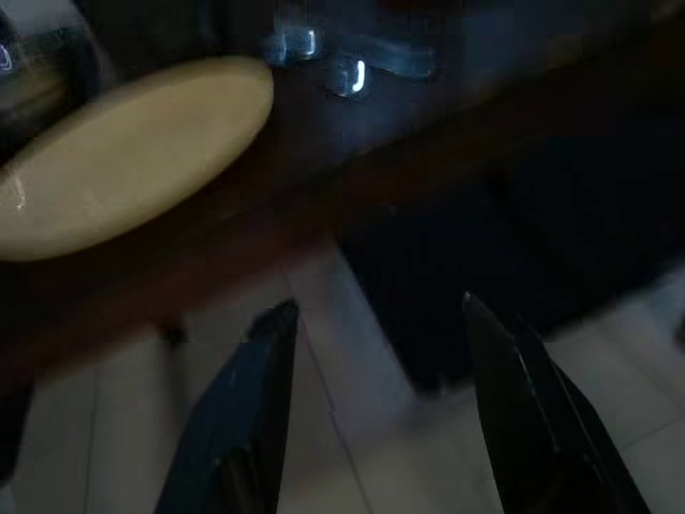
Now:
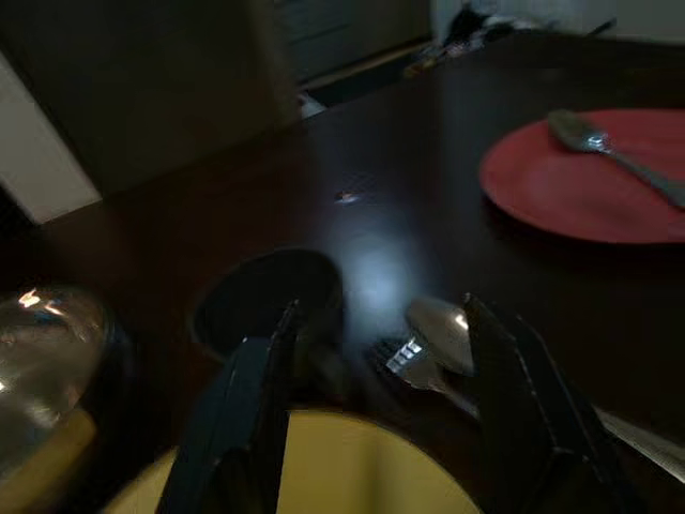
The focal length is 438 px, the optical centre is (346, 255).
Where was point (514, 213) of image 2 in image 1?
out of view
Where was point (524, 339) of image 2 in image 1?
on the gripper
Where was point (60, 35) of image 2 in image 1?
out of view
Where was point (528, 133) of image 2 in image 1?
out of view
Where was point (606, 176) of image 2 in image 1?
out of view
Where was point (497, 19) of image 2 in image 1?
out of view
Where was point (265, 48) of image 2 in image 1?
out of view
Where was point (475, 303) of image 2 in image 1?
on the gripper
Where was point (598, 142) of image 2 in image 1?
out of view
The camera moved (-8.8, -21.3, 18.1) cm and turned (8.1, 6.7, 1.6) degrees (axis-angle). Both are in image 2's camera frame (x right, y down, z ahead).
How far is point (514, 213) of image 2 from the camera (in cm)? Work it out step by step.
Match in image 1: out of view, so can't triangulate
Estimated depth ≈ 35.0 cm
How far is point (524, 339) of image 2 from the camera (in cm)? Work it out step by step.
Match in image 1: it moves with the camera, so can't triangulate
Estimated depth ≈ 8.1 cm
